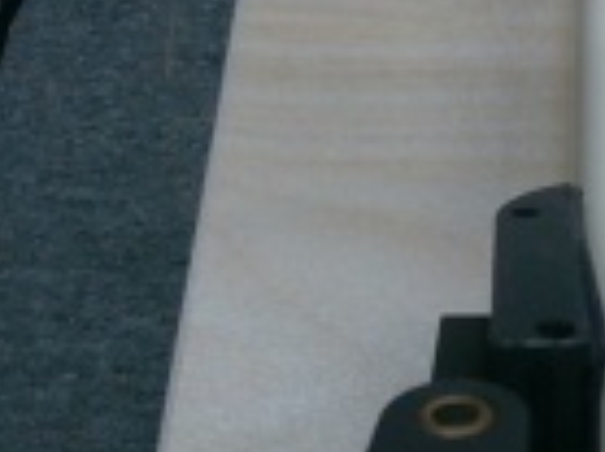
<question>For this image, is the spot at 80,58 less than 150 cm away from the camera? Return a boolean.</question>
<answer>true</answer>
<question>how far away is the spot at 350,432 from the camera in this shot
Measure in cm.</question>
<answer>about 11.9 cm</answer>
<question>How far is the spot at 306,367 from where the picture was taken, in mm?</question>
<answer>about 124 mm</answer>
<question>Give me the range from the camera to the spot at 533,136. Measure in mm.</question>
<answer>about 132 mm</answer>
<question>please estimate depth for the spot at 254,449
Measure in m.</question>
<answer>about 0.121 m</answer>
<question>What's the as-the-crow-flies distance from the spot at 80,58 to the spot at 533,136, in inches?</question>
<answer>about 34.2 in</answer>
